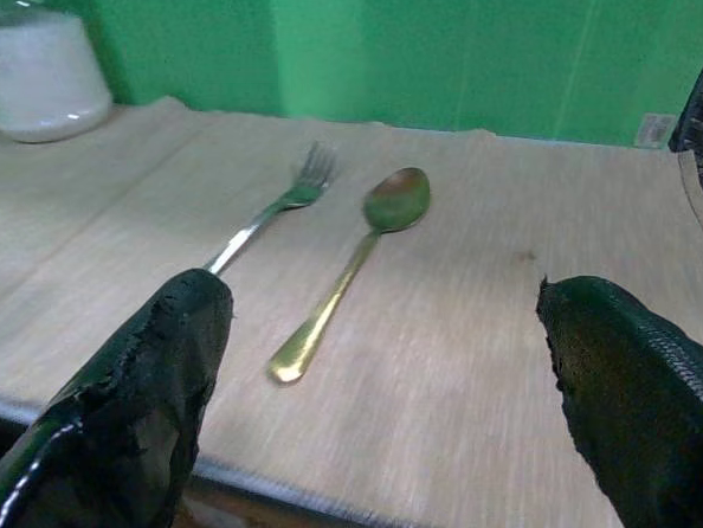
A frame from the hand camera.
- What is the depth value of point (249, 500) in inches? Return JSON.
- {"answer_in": 7.4}
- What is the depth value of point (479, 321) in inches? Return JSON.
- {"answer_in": 9.7}
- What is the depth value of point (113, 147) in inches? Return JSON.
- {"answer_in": 16.8}
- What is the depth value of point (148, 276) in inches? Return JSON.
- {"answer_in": 11.3}
